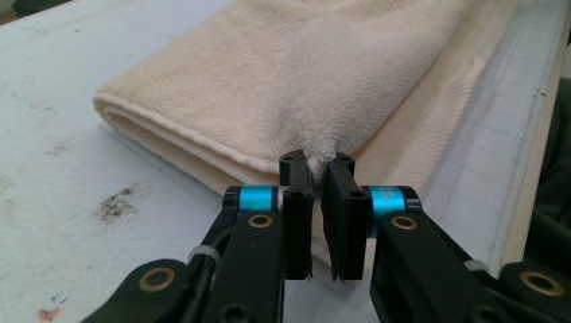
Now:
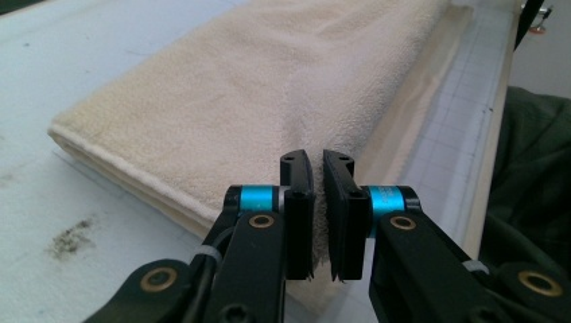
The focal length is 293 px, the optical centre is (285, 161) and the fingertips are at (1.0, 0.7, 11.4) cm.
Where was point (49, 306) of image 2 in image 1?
[96, 262]
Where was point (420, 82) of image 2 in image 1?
[464, 63]
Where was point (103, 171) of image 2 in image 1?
[143, 140]
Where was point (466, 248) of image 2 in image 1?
[512, 236]
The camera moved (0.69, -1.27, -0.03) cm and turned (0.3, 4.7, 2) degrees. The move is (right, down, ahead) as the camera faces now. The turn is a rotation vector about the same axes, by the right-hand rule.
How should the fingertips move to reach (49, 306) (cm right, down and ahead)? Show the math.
Same point in image 1: (96, 262)
Lens distortion: small
With the camera's turn undone = (96, 262) rotated by (-0.3, -4.7, -2) degrees = (64, 277)
Disparity in y = 277 − 306 = -29 px
Pixels from centre = 277 − 161 = 116 px
Depth = (focal length × move down − pixels from centre × move ahead) / disparity = (293 × (-1.27) − 116 × (-0.03)) / (-29) = (-372.11 − (-3.48)) / (-29) = -368.63 / (-29) = 12.7 cm
Right of the camera ≈ -10.4 cm
Down from the camera ≈ 6.3 cm
Offset = (right, down, depth) − fingertips = (-10.4, 6.3, 12.7) − (1.0, 0.7, 11.4) = (-11.4, 5.6, 1.3) cm
Between the fingers? no
